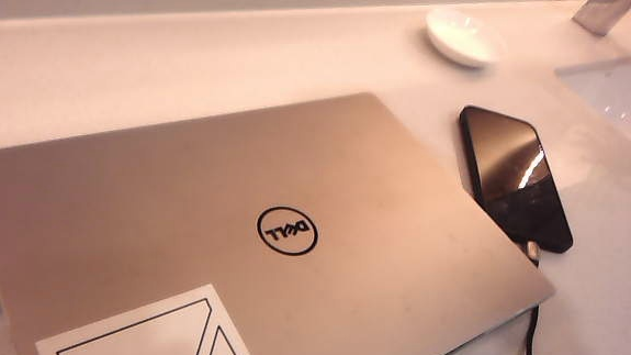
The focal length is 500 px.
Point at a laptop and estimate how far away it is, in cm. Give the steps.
Position in the image: (351, 262)
Endpoints: (9, 318), (510, 242)
Span in pixels = sqrt((510 - 9)^2 + (318 - 242)^2) = 507 px
Actual span: about 32.4 cm
Distance = focal length * actual span / span in pixels = 500 * 32.4 / 507 = 32.0 cm
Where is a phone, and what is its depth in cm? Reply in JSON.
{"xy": [515, 190], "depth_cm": 43.0}
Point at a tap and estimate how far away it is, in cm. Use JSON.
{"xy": [610, 3], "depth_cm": 72.0}
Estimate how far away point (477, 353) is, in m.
0.324
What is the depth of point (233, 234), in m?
0.303
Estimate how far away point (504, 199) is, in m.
0.419
